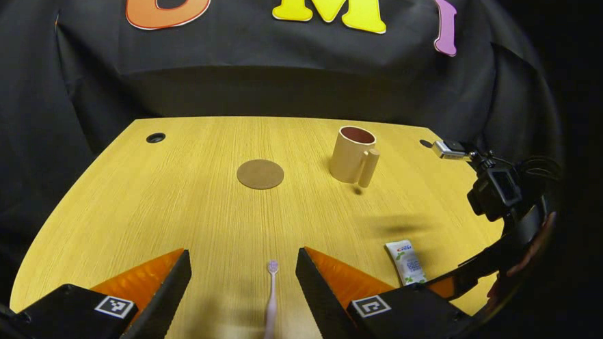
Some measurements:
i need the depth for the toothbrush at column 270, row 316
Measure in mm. It's about 201 mm away.
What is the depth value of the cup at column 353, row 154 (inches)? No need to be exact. Looks like 16 in.
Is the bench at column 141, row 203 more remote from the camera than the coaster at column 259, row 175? no
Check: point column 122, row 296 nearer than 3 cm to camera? no
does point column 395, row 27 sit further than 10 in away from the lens yes
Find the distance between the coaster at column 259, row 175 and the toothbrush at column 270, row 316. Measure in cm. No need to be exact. About 30 cm apart.
